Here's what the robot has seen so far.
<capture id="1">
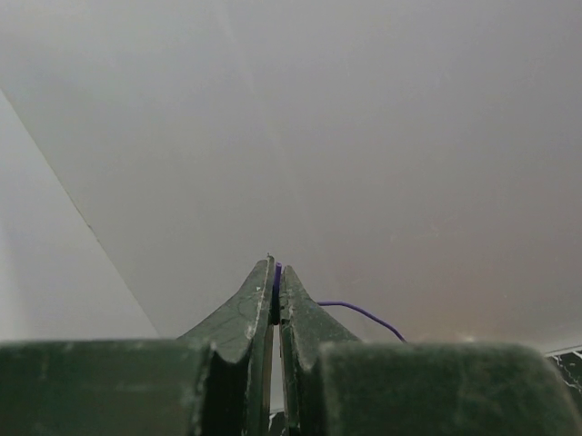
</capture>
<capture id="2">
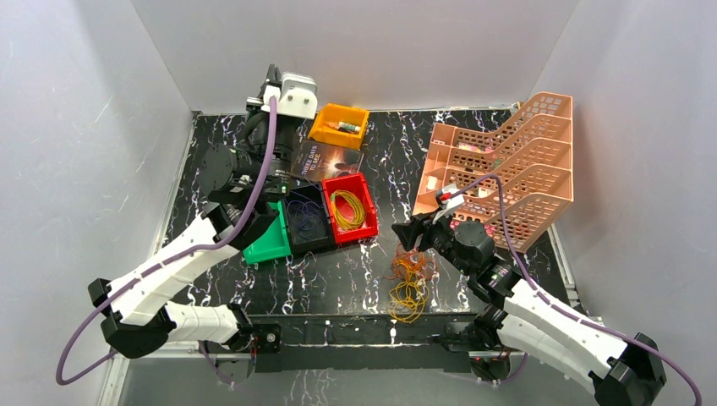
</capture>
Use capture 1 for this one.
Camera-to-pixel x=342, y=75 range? 59.1 cm
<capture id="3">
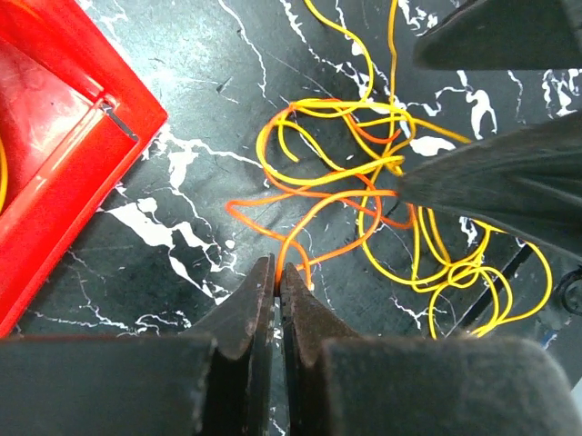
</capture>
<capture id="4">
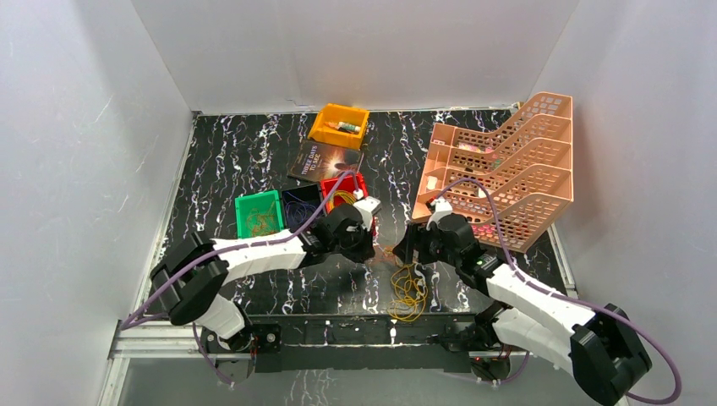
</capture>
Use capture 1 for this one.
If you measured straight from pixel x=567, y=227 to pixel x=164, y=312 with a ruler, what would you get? 74.3 cm
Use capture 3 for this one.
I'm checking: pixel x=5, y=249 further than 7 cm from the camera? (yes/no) Yes
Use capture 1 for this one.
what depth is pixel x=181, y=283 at 75.5 cm
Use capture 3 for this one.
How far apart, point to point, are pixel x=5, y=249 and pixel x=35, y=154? 5.3 cm
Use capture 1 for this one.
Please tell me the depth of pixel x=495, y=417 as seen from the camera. 3.0 cm
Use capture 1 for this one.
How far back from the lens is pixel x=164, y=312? 78.3 cm
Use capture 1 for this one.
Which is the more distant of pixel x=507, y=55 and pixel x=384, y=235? Pixel x=384, y=235
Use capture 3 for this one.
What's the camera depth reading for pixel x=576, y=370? 30.9 cm
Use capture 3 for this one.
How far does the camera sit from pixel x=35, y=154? 15.8 cm
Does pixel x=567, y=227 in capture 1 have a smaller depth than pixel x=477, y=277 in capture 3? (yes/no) No
